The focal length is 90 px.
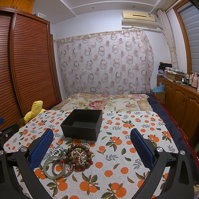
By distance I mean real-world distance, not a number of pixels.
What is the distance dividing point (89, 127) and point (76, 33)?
2.381 metres

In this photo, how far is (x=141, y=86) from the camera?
2088mm

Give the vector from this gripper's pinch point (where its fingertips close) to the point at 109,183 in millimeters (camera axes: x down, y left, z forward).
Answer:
(154, -39, 28)

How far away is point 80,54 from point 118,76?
3.472 feet

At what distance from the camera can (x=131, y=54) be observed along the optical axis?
6.224 ft

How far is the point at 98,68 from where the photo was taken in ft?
6.980

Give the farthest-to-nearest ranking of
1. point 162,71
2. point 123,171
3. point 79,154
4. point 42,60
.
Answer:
1. point 162,71
2. point 42,60
3. point 79,154
4. point 123,171

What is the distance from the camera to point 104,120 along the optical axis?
16.52 inches

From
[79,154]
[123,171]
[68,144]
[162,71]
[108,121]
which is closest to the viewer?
[123,171]

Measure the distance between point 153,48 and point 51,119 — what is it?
7.978 feet

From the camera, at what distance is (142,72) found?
1976 millimetres

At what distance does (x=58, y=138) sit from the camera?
313mm

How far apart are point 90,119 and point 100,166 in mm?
227

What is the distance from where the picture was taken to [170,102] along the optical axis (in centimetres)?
140.6

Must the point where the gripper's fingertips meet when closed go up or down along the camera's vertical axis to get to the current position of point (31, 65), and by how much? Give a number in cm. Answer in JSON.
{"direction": "up", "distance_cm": 45.5}

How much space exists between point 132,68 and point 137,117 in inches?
73.76

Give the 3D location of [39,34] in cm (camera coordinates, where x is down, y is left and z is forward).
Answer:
(-92.2, 80.6, 87.4)

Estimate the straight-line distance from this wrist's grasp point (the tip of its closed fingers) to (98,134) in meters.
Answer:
0.216

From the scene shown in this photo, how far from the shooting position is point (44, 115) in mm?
495

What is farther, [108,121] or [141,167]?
[108,121]

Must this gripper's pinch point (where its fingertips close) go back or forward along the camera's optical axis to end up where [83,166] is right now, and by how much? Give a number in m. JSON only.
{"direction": "forward", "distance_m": 0.068}

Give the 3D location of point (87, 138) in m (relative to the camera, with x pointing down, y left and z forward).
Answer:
(0.135, 0.040, 0.303)

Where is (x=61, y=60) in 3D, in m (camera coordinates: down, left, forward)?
(-1.026, 0.952, 2.145)

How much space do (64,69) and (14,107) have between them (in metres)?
1.793

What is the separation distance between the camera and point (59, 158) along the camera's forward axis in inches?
8.72

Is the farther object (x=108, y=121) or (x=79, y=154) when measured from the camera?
(x=108, y=121)

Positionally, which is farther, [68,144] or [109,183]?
[68,144]
